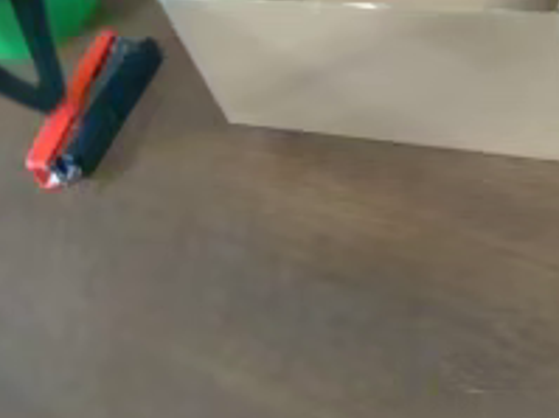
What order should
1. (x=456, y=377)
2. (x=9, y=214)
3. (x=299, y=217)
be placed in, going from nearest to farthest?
(x=456, y=377)
(x=299, y=217)
(x=9, y=214)

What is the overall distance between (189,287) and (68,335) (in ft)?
0.203

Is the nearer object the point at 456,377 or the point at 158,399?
the point at 456,377

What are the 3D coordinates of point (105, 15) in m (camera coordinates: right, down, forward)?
(-0.112, -0.127, 0.597)

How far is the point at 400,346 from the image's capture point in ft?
1.304

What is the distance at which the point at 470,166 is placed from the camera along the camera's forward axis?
0.437 metres

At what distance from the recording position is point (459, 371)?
1.256 ft

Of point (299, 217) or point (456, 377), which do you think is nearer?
point (456, 377)

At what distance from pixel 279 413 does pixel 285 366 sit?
21 millimetres

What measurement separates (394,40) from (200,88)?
0.168 m

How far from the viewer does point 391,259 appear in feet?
1.387

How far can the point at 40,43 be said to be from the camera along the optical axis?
1.365ft

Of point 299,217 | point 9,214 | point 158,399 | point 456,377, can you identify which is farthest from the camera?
point 9,214

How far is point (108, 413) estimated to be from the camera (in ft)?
1.404

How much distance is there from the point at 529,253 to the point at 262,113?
6.43 inches

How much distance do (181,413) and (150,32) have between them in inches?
10.07

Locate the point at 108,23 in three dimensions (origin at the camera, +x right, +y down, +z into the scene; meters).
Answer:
(-0.109, -0.120, 0.592)

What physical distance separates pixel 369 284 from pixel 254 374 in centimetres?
6.4

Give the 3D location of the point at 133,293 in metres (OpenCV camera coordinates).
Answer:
(-0.069, 0.039, 0.462)

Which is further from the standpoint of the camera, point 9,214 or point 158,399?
point 9,214

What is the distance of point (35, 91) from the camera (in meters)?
0.425

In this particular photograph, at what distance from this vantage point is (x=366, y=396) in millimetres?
391

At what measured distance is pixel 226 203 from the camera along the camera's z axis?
47.4cm
